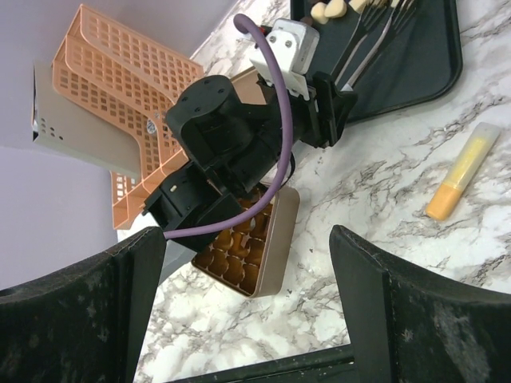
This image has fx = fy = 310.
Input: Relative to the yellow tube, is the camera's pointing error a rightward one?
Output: no
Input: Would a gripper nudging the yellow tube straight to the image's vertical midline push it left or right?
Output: left
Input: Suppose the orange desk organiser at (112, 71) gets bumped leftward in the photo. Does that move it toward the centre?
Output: no
